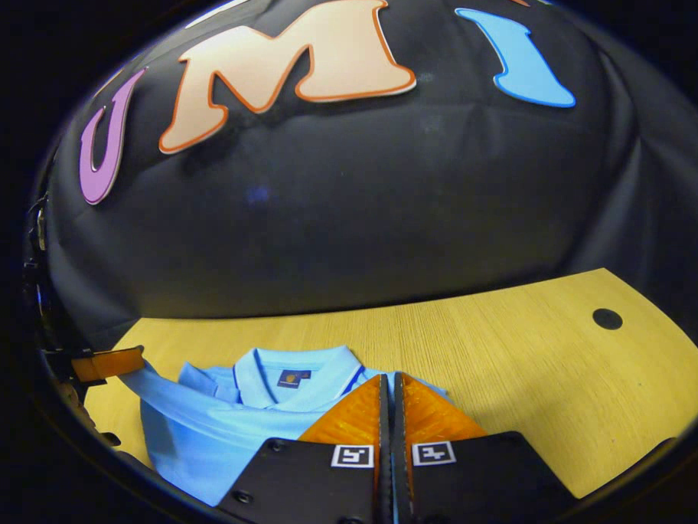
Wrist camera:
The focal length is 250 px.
Q: What's the front-to-back distance from the shirt at (221, 424) to the surface at (415, 345), relative to the camera? Answer in a sentence.
A: With the shirt at (221, 424) set to zero depth, the surface at (415, 345) sits at 4.2 inches.
Q: What's the front-to-back distance from the surface at (455, 340) to the surface at (224, 329), relative to the camera? Answer in a sentence.
A: With the surface at (455, 340) set to zero depth, the surface at (224, 329) sits at 4.5 inches.
Q: What's the front-to-back distance from the surface at (344, 113) to the surface at (447, 192), relative to the camera? Answer in a sentence.
A: With the surface at (344, 113) set to zero depth, the surface at (447, 192) sits at 1.7 inches.
Q: What's the front-to-back distance from the surface at (424, 147) to the surface at (254, 280), relative to the camera? Answer in a sentence.
A: With the surface at (424, 147) set to zero depth, the surface at (254, 280) sits at 4.0 inches.
Q: Let me check the distance from the shirt at (221, 424) to the surface at (424, 147). Answer in a sentence.
A: The real-world distance between the shirt at (221, 424) and the surface at (424, 147) is approximately 16.5 inches.
